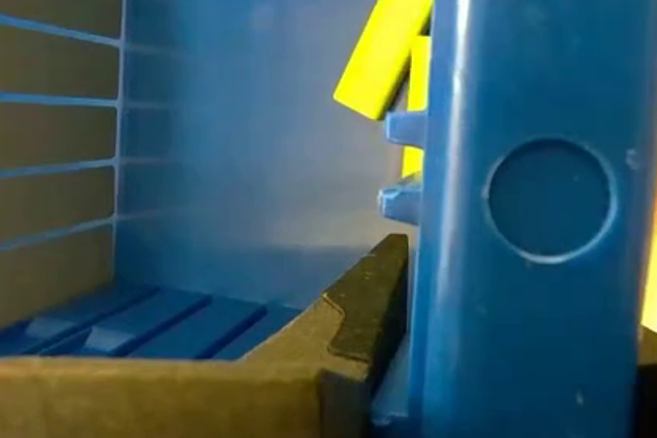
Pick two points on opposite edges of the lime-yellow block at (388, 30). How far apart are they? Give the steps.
Actual span ~ 2.5 cm
Opposite edges: (368, 22), (413, 42)
Span in the image = sqrt((413 - 368)**2 + (42 - 22)**2) = 49 px
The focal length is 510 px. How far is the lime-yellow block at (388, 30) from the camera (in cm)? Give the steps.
Distance = focal length * actual span / span in the image = 510 * 2.5 / 49 = 26.0 cm
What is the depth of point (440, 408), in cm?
5.2
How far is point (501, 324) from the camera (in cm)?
5.0
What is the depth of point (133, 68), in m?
0.31
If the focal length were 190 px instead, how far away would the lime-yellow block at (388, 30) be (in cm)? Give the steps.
Distance = focal length * actual span / span in the image = 190 * 2.5 / 49 = 9.7 cm
